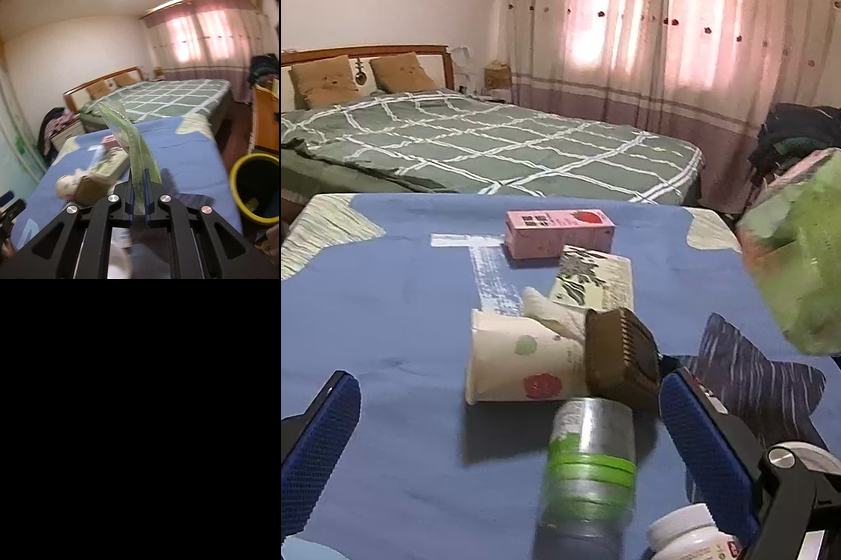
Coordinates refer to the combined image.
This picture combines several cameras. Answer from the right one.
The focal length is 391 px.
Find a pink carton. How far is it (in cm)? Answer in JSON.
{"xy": [560, 232], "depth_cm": 43.8}
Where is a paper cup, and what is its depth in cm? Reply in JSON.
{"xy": [522, 365], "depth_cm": 23.7}
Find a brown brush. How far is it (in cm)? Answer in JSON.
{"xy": [620, 352], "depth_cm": 23.2}
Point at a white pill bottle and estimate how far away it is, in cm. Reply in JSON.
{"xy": [690, 558], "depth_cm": 13.4}
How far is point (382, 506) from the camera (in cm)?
19.1
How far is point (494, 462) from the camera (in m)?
0.227
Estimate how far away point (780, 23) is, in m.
1.942
